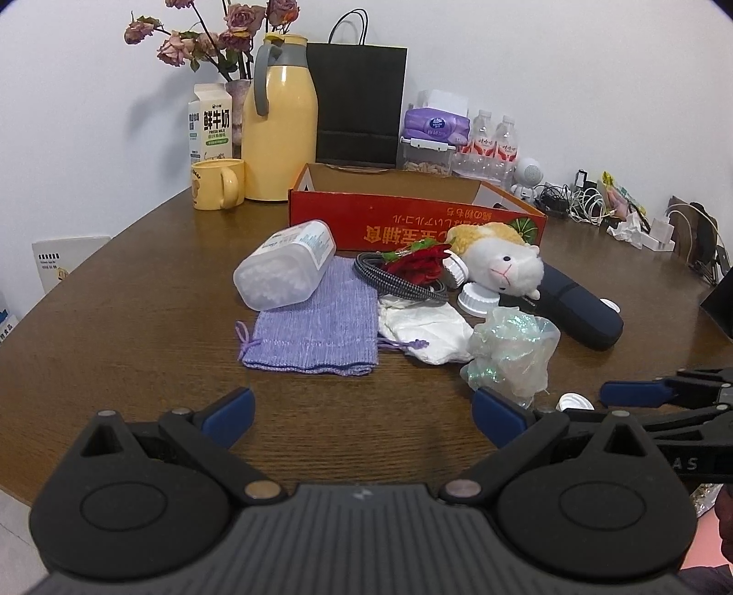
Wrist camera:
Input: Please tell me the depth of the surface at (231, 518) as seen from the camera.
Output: Approximately 5.0 cm
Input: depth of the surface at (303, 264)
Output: Approximately 25.6 cm
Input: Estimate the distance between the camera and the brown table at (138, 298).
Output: Approximately 27.7 cm
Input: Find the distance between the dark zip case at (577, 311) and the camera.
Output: Approximately 27.5 cm
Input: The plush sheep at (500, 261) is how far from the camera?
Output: Approximately 27.9 cm
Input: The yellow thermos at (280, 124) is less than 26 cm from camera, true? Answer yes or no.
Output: No
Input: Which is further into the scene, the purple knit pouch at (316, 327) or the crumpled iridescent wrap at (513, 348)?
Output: The purple knit pouch
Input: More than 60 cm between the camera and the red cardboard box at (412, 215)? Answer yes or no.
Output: No
